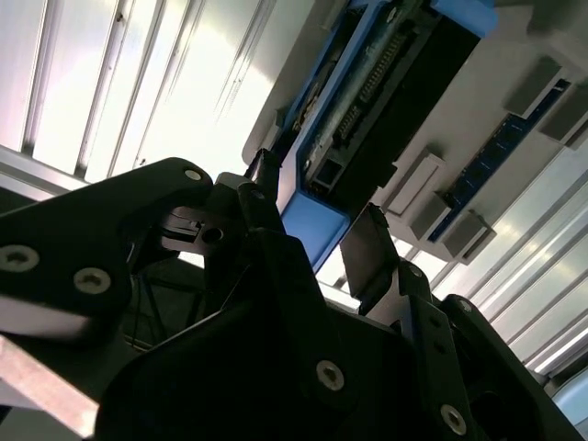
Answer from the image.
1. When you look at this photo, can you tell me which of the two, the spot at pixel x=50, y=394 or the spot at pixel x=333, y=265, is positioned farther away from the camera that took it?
The spot at pixel x=333, y=265
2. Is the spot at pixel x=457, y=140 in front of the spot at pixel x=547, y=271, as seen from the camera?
Yes
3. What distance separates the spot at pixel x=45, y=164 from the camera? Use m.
0.280 meters
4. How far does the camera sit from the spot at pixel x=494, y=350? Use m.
0.098 meters
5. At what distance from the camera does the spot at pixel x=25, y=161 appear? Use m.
0.277 meters
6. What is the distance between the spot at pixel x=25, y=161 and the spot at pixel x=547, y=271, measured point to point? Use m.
0.456 meters
